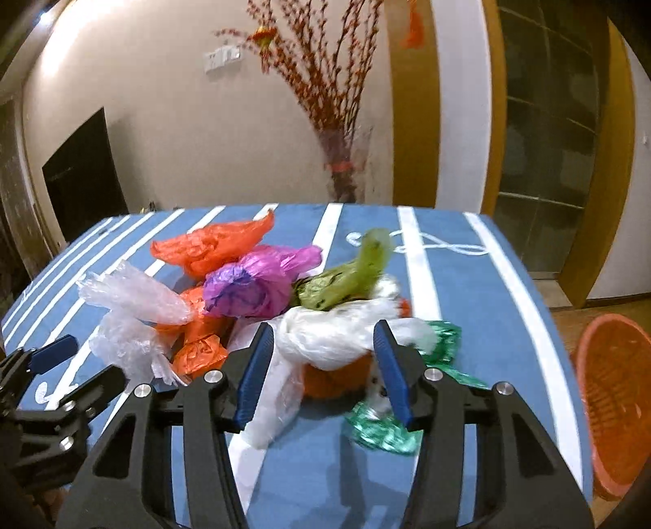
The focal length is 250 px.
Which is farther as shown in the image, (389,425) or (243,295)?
(243,295)

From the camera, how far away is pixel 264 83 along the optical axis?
2.331 feet

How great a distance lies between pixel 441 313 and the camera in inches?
9.26

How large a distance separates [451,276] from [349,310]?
0.616 ft

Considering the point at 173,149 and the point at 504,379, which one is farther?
the point at 173,149

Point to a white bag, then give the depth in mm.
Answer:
(334, 334), 145 mm

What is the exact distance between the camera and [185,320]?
0.194 metres

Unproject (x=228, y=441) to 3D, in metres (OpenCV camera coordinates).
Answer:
(-0.074, 0.135, 0.146)

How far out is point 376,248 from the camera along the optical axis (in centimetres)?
18.0

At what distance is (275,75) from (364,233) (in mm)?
732

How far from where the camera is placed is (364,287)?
6.68 inches

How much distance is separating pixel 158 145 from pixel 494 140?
55.56 inches

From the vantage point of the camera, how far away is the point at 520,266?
0.281 m

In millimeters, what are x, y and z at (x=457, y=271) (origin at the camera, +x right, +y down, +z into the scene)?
(168, 9, 287)

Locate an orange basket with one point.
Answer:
[614,399]

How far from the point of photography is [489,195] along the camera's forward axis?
0.784m

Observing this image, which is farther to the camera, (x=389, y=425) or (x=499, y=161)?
(x=499, y=161)

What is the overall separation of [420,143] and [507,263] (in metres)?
0.609

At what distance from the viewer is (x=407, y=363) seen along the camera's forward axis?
8.2 cm
